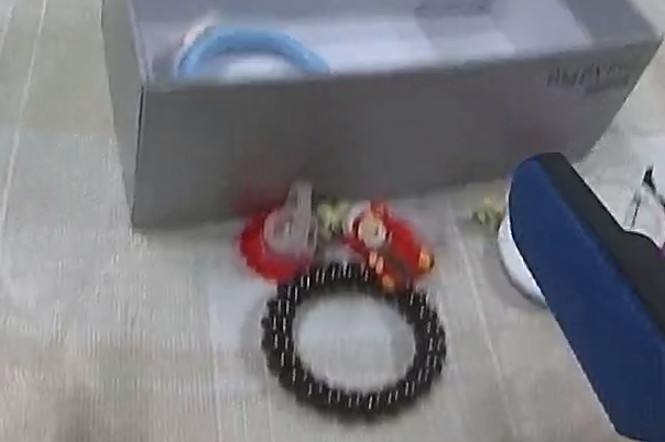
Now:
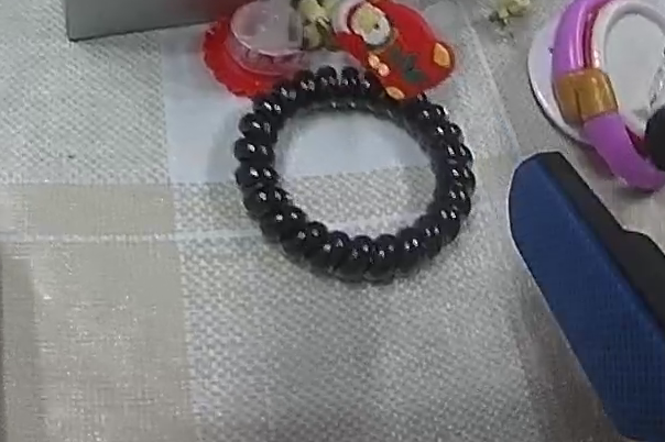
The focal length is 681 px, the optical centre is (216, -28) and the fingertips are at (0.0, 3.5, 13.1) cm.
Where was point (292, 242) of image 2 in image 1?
[302, 392]
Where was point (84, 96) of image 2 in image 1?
[144, 274]
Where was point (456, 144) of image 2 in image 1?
[433, 324]
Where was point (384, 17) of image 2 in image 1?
[383, 226]
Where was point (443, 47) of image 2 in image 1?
[426, 253]
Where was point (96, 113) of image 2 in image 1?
[154, 289]
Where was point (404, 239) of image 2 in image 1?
[388, 392]
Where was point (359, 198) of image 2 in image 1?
[355, 361]
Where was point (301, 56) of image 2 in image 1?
[316, 253]
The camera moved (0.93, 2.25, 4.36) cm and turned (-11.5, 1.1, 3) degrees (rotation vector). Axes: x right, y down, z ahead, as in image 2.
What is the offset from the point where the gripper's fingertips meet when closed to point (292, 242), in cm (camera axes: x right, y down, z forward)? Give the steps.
In image 1: (302, 392)
Lens distortion: too large to triangulate
Depth by eye ≈ 12.4 cm
Right of the camera ≈ 1.5 cm
Down from the camera ≈ 5.2 cm
Offset = (right, down, depth) - fingertips = (1.5, 5.2, 12.4) - (0.0, 3.5, 13.1) = (1.5, 1.7, -0.7) cm
Would the fingertips close on that exact spot? maybe
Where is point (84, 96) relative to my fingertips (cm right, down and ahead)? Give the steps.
In image 1: (144, 274)
Lens distortion: large, but it has little effect on this depth
Without the rotation = (144, 274) rotated by (11.5, -1.1, -3) degrees = (147, 126)
Disparity in x = 147 - 84 = 63 px
Pixels from centre = 147 - 216 = -69 px
Depth = (focal length * move right - pixels from centre * move ahead) / disparity = (681 * 0.93 - (-69) * 4.36) / 63 = (633.33 - (-300.84)) / 63 = 934.17 / 63 = 14.8 cm
Right of the camera = (x - centre x) * depth / focal length = (84 - 216) * 14.8 / 681 = -2.9 cm
Down from the camera = (y - centre y) * depth / focal length = (96 - (-28)) * 14.8 / 681 = 2.7 cm
Offset = (right, down, depth) - fingertips = (-2.9, 2.7, 14.8) - (0.0, 3.5, 13.1) = (-2.9, -0.8, 1.7) cm
Would the fingertips close on that exact spot? no
